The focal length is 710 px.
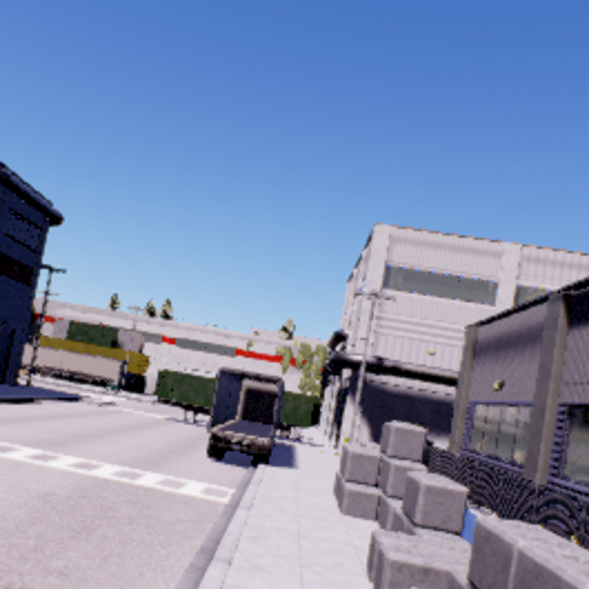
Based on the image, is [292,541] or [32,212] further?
[32,212]

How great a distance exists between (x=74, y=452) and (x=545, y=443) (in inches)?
618

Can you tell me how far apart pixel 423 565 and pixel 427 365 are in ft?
114

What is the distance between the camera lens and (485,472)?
15.0 m

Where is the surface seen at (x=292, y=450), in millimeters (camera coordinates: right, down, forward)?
(-307, 9244, 41678)

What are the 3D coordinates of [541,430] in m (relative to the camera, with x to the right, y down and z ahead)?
(5.29, 3.03, 16.31)

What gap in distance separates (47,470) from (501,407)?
42.6 ft

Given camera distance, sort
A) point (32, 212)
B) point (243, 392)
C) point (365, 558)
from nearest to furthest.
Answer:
point (365, 558) → point (243, 392) → point (32, 212)

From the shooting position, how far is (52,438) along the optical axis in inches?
1055

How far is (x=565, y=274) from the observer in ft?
153

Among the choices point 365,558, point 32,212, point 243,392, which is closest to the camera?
point 365,558

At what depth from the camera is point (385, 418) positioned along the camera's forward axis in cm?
4532

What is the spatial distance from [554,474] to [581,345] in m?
2.76

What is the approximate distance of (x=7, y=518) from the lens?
512 inches

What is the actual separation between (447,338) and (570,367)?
99.7ft

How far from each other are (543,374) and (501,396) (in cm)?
384

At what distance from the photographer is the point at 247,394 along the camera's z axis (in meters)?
45.0

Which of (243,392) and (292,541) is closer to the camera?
(292,541)

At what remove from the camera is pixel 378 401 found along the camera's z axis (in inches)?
1790

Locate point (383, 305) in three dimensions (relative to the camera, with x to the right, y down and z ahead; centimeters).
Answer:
(538, 86, 4636)

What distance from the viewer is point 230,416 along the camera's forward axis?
1563 inches

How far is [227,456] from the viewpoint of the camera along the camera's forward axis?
109 ft
